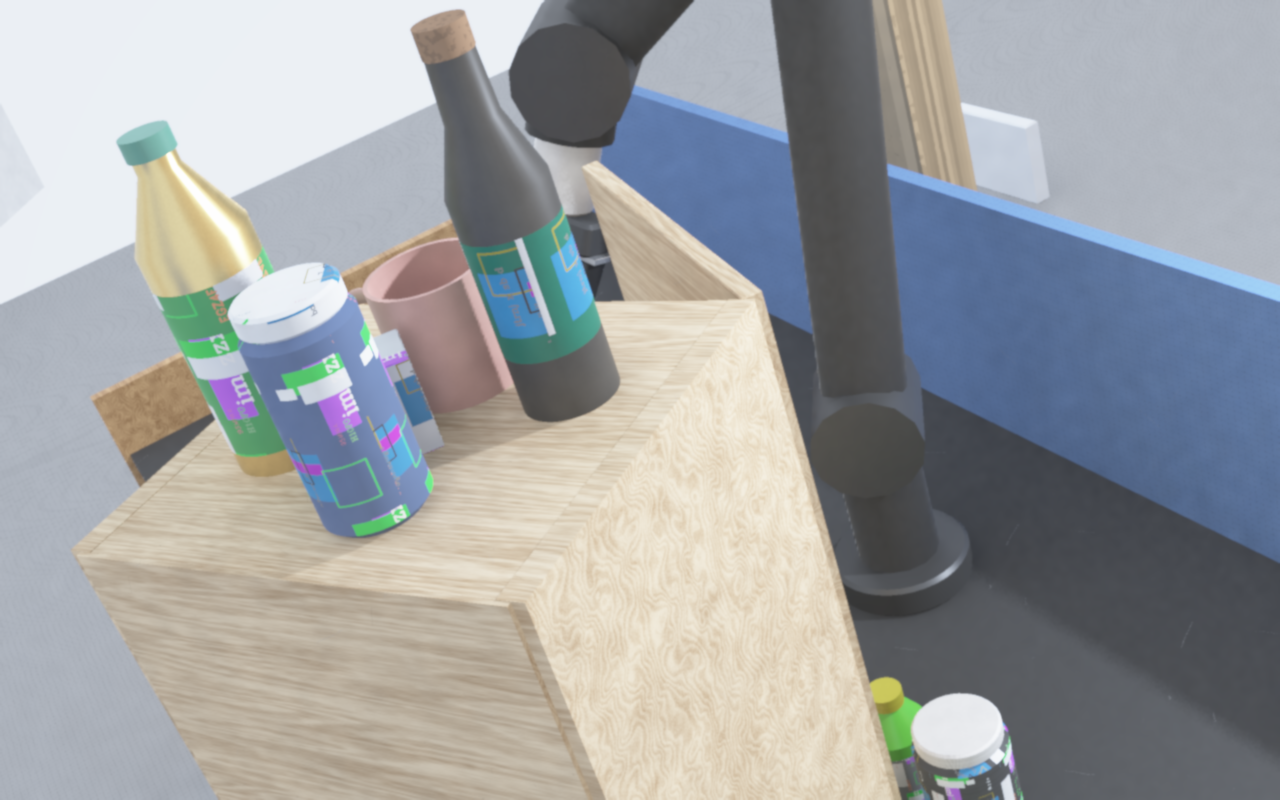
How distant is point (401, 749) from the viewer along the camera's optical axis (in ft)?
2.803

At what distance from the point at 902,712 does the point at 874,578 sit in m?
0.290

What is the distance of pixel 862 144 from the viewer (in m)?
1.306

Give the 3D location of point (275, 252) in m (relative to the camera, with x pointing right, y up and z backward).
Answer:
(-1.160, 0.470, -4.825)

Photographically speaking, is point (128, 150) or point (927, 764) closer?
point (128, 150)

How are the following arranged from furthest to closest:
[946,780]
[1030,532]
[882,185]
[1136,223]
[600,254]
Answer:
[1136,223] > [1030,532] > [600,254] > [882,185] > [946,780]

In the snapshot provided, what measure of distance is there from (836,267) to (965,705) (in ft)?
1.330

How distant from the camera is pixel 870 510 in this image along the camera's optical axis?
1507 mm

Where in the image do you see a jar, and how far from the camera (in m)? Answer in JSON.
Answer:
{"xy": [963, 751], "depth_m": 1.158}

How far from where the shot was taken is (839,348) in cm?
141.3

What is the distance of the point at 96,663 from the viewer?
310.3cm

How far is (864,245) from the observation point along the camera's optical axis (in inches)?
53.28

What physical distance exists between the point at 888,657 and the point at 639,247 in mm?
572

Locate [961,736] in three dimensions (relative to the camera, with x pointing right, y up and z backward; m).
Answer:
(0.249, -0.260, -1.172)

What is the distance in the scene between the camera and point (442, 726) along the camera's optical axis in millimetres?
820

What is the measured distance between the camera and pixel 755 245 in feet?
6.864

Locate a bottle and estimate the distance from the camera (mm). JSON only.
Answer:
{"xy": [515, 235], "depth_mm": 808}

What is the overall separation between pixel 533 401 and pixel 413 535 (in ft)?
0.360

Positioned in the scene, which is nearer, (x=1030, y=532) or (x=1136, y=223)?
(x=1030, y=532)
